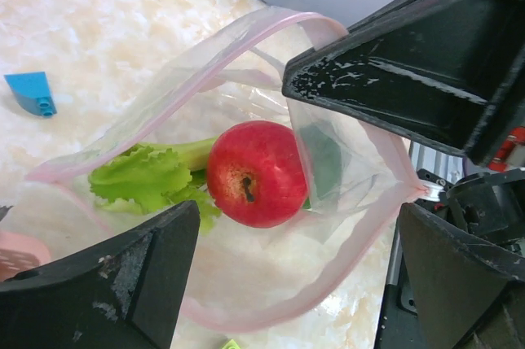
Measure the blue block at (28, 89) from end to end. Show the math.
True span ≈ 4.0 cm
Opposite edges: (24, 73), (36, 115)
Apparent span = √((36 - 24)² + (115 - 73)²) = 44 px
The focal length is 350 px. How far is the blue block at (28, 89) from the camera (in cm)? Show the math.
Distance = focal length × true span / apparent span = 350 × 4.0 / 44 = 31.8 cm
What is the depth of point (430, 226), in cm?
11.4
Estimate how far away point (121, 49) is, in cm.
41.5
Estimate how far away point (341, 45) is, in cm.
13.6
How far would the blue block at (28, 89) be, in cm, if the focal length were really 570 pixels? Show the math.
Distance = focal length × true span / apparent span = 570 × 4.0 / 44 = 51.8 cm
